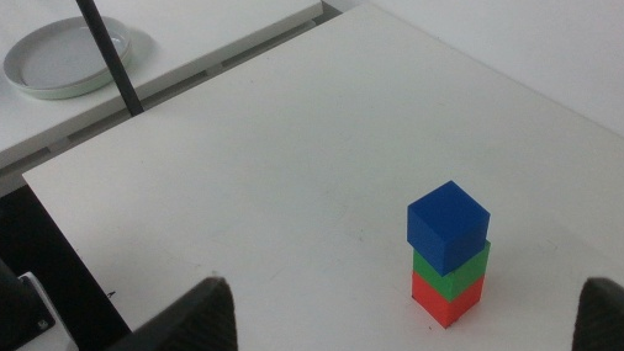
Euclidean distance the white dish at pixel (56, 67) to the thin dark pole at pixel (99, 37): 9.7 inches
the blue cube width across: 2.6 inches
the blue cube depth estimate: 18.1 inches
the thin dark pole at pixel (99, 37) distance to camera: 25.4 inches
